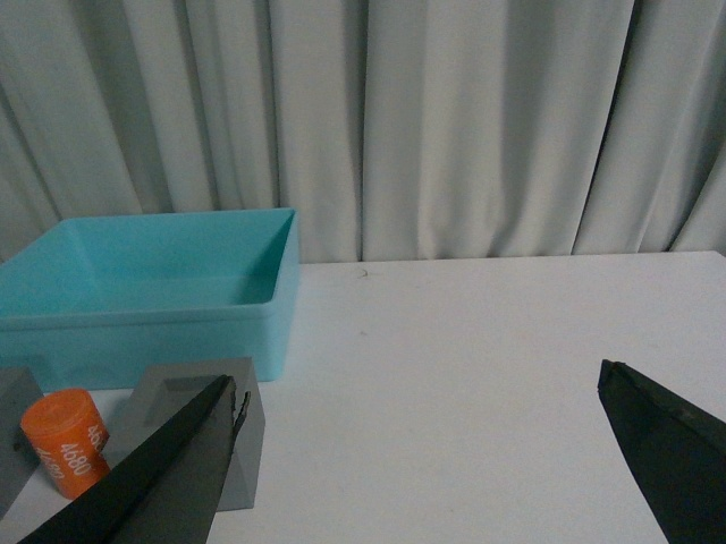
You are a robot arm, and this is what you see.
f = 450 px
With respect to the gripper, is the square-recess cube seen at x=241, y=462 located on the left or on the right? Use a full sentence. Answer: With respect to the fingers, the square-recess cube seen at x=241, y=462 is located on the left.
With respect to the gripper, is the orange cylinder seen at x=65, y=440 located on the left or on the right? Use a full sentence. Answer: With respect to the fingers, the orange cylinder seen at x=65, y=440 is located on the left.
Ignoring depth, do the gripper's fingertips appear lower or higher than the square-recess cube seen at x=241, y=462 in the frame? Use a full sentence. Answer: In the frame, the gripper's fingertips appear higher than the square-recess cube seen at x=241, y=462.
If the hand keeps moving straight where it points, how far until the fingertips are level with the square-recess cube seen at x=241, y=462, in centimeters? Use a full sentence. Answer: In the gripper's forward direction, the gap from the tips to the square-recess cube seen at x=241, y=462 measures 13.9 cm.
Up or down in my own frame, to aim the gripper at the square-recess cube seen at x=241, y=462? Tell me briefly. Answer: Shift down.
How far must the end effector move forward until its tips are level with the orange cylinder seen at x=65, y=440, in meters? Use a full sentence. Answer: To be level with the orange cylinder seen at x=65, y=440, the gripper must still advance 0.148 m.
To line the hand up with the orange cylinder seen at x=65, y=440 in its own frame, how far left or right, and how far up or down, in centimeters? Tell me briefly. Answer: You'd move 22.8 cm to the left and 19.9 cm down.
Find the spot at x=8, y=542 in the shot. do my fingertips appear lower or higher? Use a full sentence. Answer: The fingertips are higher in the shot.
